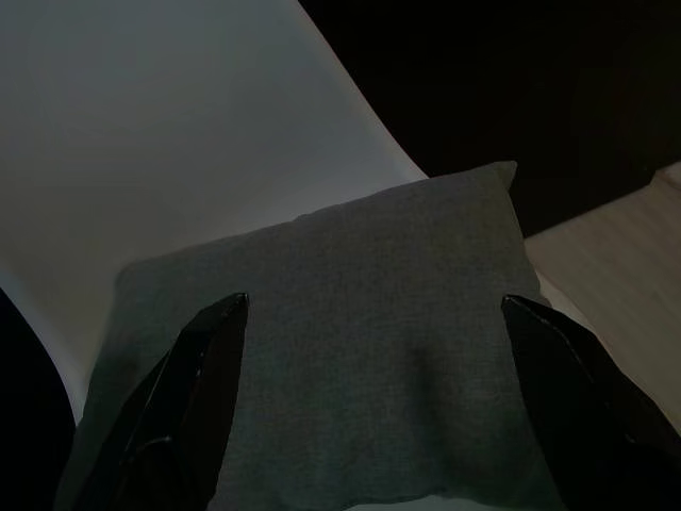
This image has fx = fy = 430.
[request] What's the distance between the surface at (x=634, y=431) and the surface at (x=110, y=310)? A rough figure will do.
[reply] 43 cm
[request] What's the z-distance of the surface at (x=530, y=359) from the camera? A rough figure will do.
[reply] 10 cm
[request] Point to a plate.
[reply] not in frame
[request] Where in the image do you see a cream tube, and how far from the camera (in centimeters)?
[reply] not visible
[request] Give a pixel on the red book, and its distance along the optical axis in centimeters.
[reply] red book not found
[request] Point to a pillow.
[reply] (x=342, y=319)
